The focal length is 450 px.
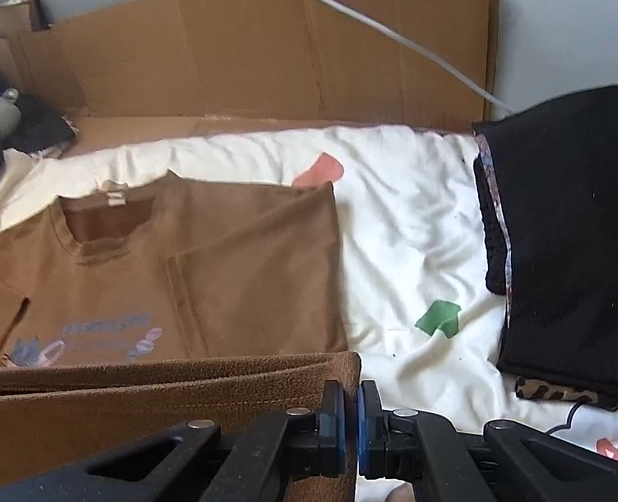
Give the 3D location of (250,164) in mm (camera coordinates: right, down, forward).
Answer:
(-75, -110, 559)

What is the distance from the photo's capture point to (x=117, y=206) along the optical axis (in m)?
0.539

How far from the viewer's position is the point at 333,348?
0.358 metres

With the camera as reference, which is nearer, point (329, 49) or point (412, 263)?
point (412, 263)

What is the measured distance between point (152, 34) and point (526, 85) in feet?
1.774

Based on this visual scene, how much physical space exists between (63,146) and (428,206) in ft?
2.110

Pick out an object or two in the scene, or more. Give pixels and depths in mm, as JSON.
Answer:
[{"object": "bed sheet", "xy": [417, 250], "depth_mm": 425}]

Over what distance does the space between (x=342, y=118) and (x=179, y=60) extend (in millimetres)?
272

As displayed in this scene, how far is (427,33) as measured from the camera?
1.552ft

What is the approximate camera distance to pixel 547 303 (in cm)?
31.2

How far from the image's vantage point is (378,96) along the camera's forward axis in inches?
22.49

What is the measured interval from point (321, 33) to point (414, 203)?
0.830 ft

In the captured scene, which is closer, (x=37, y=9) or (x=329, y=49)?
(x=329, y=49)

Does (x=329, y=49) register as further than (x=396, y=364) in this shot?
Yes

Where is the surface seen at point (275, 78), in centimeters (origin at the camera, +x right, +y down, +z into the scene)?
(-5.1, -24.3, 60.1)

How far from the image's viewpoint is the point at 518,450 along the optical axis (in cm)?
7.1

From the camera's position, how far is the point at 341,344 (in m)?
0.360

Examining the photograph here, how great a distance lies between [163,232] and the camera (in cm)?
48.7
